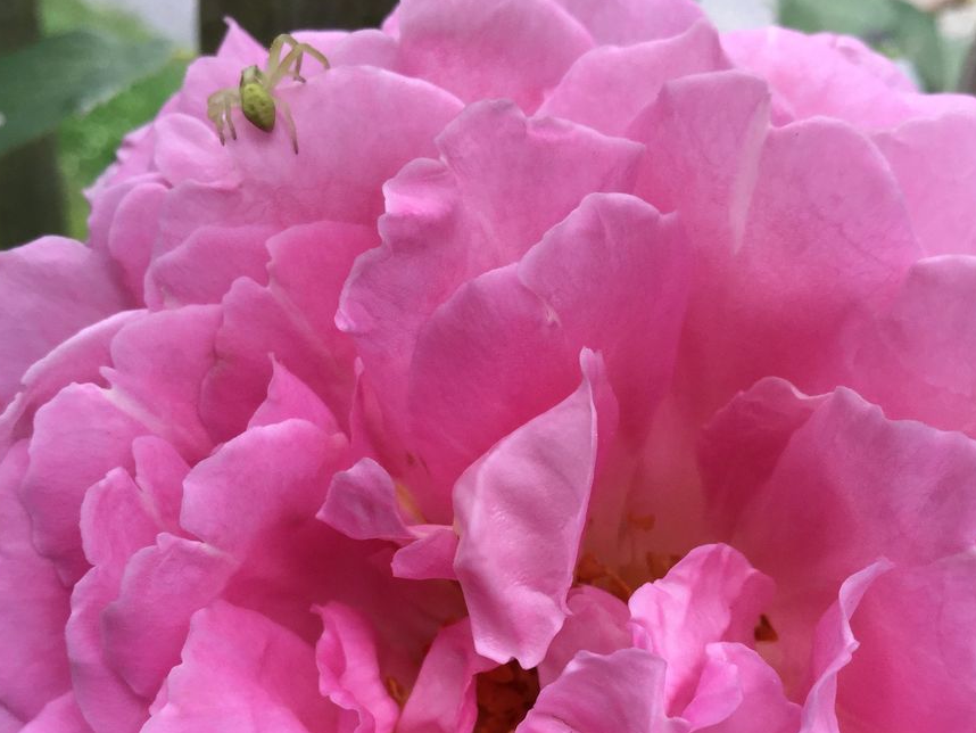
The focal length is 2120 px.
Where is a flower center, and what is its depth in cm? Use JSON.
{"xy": [497, 725], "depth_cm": 24.3}
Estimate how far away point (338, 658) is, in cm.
22.3
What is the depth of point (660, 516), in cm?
23.7
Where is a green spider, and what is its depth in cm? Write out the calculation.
Position in the image: (263, 90)
Edges: (218, 132), (308, 46)
Size in the image = sqrt((308 - 218)**2 + (132 - 46)**2) = 124 px
Physical size ~ 1.2 cm
Depth = focal length * physical size / size in the image = 2120 * 1.2 / 124 = 20.5 cm
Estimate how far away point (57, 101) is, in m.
0.291
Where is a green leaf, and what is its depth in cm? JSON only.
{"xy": [868, 22], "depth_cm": 33.1}
